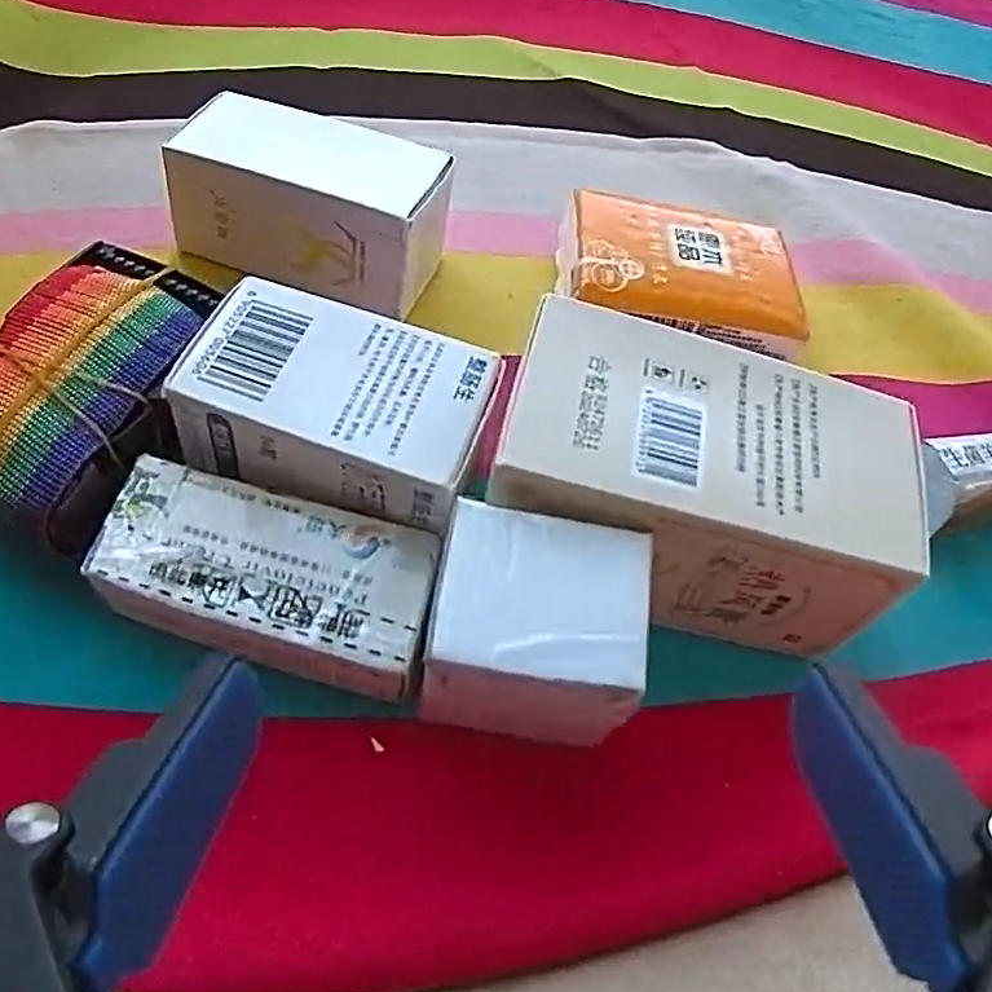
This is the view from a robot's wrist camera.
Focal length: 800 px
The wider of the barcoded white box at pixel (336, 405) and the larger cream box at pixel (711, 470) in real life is the larger cream box.
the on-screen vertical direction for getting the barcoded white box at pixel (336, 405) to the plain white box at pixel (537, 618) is down
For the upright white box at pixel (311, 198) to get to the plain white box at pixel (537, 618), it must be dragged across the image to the right.
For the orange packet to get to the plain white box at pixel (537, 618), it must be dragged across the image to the left.
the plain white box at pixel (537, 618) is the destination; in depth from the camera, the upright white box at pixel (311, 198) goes closer
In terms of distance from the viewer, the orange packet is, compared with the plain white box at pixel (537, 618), farther.
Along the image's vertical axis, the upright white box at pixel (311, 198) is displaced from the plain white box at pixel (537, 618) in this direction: up.
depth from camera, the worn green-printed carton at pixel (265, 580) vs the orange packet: closer
